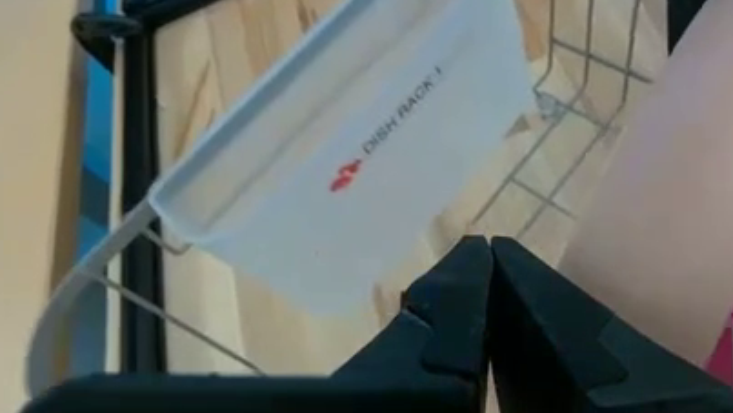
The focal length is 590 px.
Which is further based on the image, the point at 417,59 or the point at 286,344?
the point at 286,344

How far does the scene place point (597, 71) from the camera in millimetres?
365

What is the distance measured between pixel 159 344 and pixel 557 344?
0.361 meters

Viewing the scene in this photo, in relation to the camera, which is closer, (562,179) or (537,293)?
(537,293)

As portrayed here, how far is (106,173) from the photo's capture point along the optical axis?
487 millimetres

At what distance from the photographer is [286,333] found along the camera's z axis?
1.181ft

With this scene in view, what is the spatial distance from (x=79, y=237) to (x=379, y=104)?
0.301 metres

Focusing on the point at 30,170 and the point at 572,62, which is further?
the point at 30,170

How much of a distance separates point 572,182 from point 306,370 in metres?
0.188

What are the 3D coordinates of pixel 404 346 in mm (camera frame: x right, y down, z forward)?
(4, 15, 67)

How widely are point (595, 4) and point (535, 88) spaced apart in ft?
0.264

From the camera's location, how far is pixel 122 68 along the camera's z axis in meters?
0.531

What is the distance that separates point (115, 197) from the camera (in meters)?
0.455

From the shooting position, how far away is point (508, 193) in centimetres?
35.1

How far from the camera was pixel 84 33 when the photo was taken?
22.01 inches

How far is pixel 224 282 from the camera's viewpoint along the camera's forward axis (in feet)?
1.283

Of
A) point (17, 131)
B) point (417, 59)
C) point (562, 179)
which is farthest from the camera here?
point (17, 131)

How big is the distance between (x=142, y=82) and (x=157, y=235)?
6.26 inches

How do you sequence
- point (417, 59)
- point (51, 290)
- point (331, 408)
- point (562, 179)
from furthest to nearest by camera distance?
point (51, 290) > point (562, 179) > point (417, 59) > point (331, 408)

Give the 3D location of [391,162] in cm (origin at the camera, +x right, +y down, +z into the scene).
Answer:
(1.3, -2.2, 29.3)

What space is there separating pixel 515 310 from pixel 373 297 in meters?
0.271

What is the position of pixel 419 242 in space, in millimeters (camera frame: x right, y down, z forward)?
(32, 21, 352)

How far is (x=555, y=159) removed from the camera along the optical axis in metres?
0.349
